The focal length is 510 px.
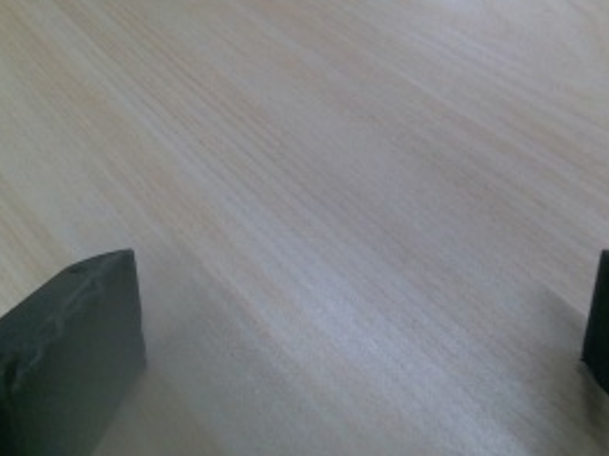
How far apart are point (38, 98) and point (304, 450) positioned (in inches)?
4.44

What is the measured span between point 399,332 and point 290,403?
2.6 centimetres

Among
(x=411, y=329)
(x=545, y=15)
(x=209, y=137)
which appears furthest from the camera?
(x=545, y=15)

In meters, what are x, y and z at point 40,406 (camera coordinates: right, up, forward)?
(-0.032, -0.022, 0.061)

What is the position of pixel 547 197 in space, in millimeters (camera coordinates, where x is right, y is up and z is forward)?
(58, 7, 117)

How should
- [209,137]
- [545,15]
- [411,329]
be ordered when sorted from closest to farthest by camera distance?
[411,329] < [209,137] < [545,15]

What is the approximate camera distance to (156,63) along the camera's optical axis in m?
0.142

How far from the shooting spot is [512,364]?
0.322 ft

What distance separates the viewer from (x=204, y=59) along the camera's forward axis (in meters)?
0.142

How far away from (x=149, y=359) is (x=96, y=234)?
0.033m

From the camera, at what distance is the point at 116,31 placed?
5.86 inches

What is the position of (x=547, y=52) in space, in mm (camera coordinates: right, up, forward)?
(69, 50, 141)

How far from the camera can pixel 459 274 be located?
108 mm

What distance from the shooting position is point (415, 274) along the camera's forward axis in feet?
0.356

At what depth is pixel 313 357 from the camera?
10.0 cm

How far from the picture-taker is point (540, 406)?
0.309 ft

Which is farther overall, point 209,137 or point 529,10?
point 529,10

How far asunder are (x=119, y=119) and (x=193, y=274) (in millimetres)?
50

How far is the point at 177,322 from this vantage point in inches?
4.11

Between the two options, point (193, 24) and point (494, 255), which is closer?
point (494, 255)

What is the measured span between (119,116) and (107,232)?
1.36 inches

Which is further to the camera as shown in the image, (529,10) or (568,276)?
(529,10)
